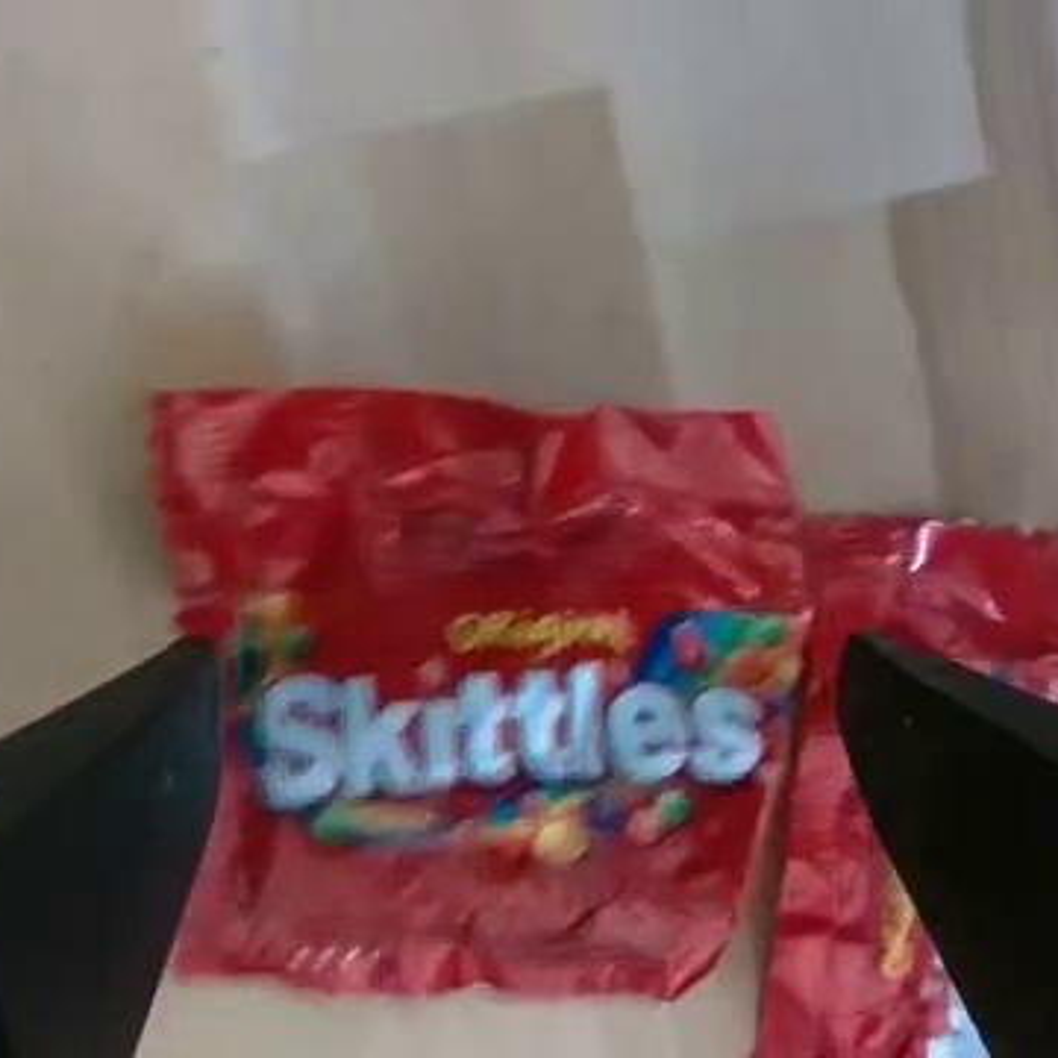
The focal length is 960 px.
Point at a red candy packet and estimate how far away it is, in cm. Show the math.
Location: (489, 577)
Endpoints: (471, 985), (482, 400)
Size in the image = √((482 − 471)² + (985 − 400)²) = 585 px
True size ≈ 6.8 cm
Depth = focal length × true size / size in the image = 960 × 6.8 / 585 = 11.2 cm
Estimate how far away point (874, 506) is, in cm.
11.9
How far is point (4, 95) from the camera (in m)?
0.103
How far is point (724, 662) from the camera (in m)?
0.106
